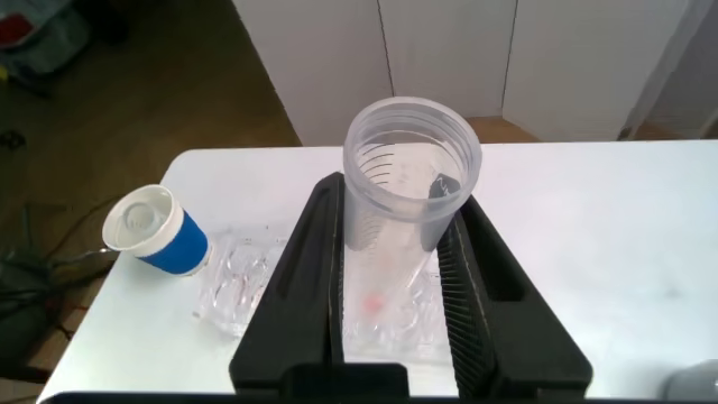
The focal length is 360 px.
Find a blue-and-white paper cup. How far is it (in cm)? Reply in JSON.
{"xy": [150, 229], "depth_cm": 35.8}
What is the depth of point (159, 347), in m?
0.379
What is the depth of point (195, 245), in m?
0.405
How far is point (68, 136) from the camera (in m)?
2.104
